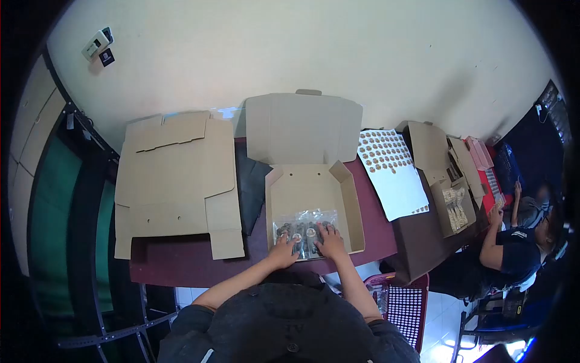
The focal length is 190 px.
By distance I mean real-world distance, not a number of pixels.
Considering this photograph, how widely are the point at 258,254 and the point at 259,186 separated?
0.266m

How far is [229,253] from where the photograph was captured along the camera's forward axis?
0.463 metres

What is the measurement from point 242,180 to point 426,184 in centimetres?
94.4

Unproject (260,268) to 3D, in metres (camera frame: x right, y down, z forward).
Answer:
(-0.086, 0.222, 0.451)

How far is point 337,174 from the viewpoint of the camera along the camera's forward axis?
0.762m

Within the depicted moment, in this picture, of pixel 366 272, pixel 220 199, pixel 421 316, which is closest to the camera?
pixel 220 199

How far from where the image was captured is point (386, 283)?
0.919 m

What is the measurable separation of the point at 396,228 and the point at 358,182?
0.275 metres

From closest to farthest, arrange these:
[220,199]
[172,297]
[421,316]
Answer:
[220,199], [421,316], [172,297]

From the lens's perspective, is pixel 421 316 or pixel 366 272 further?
pixel 366 272

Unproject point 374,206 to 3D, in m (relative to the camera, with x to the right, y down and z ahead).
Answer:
(0.347, 0.093, 0.732)

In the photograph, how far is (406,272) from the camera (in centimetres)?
66.1

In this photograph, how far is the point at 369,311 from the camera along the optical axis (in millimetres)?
370

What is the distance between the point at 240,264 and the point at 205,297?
22.3 cm

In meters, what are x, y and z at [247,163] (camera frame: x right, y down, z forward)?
(-0.186, -0.086, 0.737)

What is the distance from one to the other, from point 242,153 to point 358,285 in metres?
0.628

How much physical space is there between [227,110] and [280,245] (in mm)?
553

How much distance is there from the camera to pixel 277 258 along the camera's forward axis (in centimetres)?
48.3

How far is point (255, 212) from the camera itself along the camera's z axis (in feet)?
2.260

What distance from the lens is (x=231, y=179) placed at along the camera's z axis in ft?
1.778

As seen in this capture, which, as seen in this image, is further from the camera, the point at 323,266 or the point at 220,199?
the point at 323,266

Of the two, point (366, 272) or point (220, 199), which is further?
point (366, 272)

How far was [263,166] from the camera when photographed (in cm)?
76.7
